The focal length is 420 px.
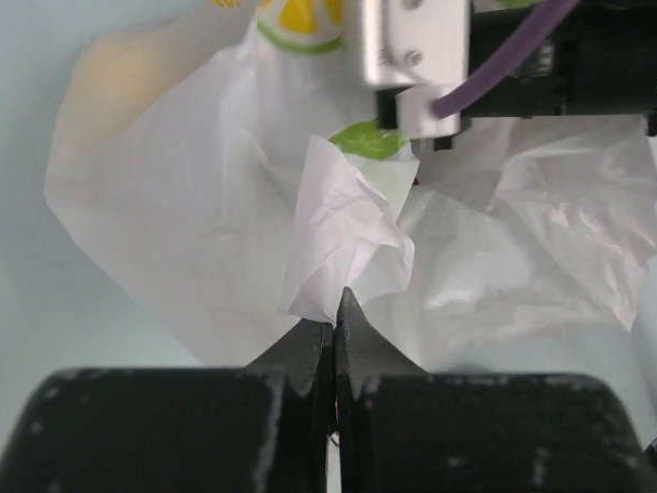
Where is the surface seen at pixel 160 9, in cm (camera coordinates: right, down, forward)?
(-12.4, -17.6, 31.4)

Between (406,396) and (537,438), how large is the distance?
0.40 inches

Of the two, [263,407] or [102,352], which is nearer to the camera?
[263,407]

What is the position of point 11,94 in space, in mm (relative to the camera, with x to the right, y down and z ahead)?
(-200, -96, 269)

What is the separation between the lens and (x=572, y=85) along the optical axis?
193 mm

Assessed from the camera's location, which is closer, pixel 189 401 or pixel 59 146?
pixel 189 401

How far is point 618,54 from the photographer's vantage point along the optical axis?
0.183m

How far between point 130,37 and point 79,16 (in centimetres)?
3.8

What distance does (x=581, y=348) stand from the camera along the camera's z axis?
1.486ft

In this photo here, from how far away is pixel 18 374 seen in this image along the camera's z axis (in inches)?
10.02

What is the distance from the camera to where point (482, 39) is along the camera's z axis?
7.62 inches

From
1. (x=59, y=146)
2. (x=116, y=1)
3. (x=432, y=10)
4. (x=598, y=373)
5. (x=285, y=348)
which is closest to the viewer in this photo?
(x=285, y=348)

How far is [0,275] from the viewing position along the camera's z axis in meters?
0.256

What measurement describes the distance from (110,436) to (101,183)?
251 millimetres

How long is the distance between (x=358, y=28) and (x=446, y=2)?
0.113 feet

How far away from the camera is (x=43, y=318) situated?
0.262 m

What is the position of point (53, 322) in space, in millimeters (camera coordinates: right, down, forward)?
(-170, 47, 264)

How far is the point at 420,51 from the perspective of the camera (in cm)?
16.4

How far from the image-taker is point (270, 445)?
0.109 ft

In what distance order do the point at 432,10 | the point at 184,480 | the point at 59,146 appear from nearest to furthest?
the point at 184,480, the point at 432,10, the point at 59,146

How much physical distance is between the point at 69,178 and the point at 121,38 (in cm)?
10.8

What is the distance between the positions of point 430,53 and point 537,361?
0.364m

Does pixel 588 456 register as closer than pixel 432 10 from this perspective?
Yes
